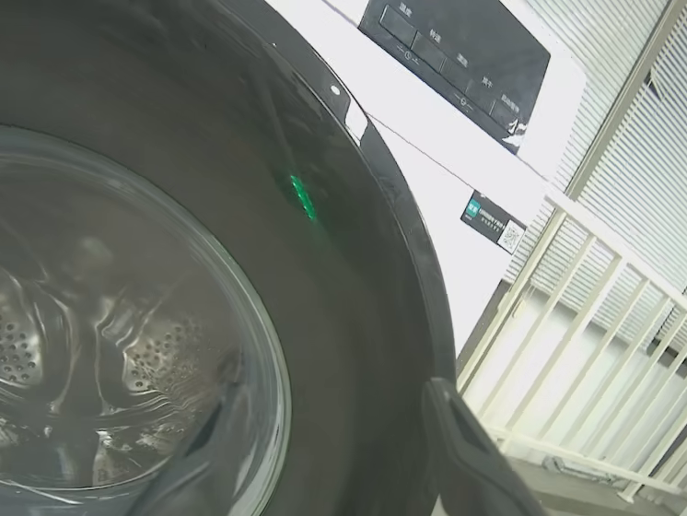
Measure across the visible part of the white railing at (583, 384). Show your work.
Real size ≈ 86.9 cm
Edge pixels: (535, 452), (661, 277)
Size in the image = √((661 − 535)² + (452 − 277)²) = 216 px
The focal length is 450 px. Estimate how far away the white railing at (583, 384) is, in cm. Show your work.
Distance = focal length × real size ÷ size in the image = 450 × 86.9 ÷ 216 = 181.0 cm
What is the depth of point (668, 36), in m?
1.429
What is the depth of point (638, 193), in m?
1.636
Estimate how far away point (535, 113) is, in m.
0.343
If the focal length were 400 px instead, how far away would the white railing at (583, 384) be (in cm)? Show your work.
Distance = focal length × real size ÷ size in the image = 400 × 86.9 ÷ 216 = 160.9 cm
